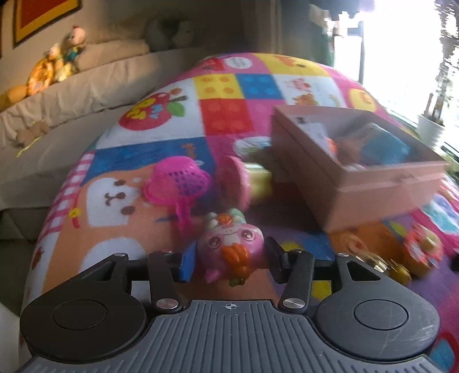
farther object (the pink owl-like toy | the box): The box
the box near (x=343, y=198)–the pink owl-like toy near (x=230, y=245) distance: 10.7 centimetres
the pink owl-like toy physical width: 4.1 centimetres
